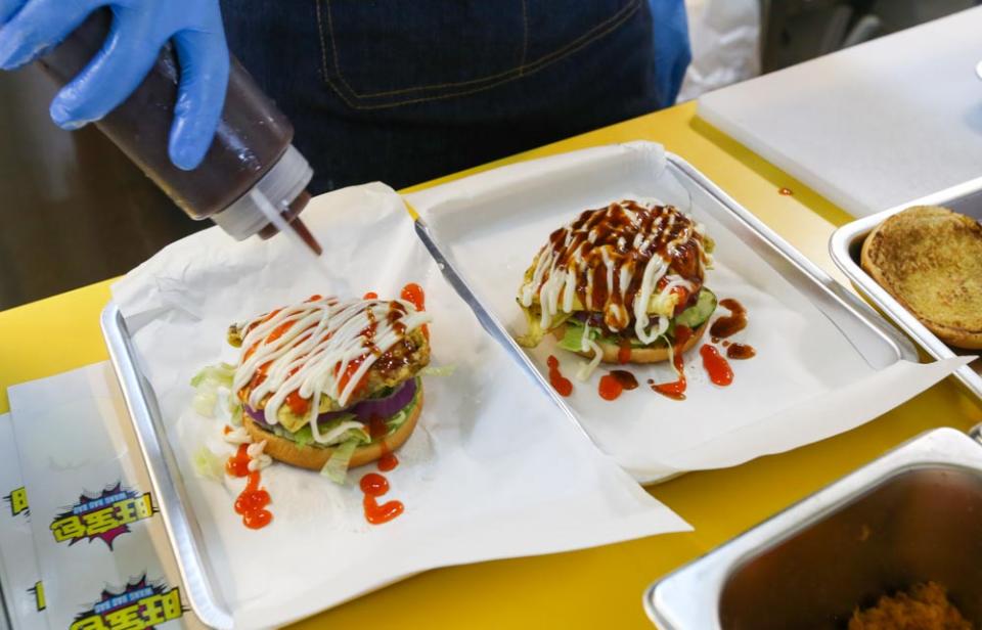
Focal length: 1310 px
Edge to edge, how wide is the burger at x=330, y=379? 4.7in
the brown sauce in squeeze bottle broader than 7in no
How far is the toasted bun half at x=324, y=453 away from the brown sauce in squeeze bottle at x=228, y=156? 7.7in
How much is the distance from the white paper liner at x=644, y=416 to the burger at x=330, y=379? 8.0in
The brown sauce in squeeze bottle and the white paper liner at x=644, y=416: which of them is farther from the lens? the white paper liner
